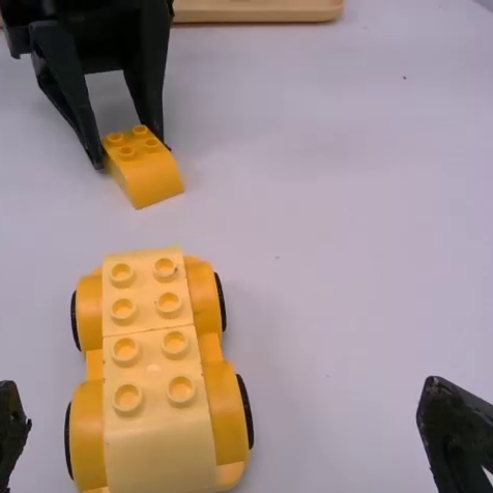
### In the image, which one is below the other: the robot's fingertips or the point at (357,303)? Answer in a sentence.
In the image, the robot's fingertips are below the point at (357,303).

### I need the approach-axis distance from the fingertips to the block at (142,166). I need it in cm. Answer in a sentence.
Counting only the direction the gripper points, the block at (142,166) is ahead of the jaw tips by 15.9 centimeters.

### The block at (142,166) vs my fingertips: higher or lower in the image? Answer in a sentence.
The block at (142,166) is higher in the image.

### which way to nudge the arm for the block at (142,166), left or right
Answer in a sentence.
With respect to the fingers, the block at (142,166) is located on the left.

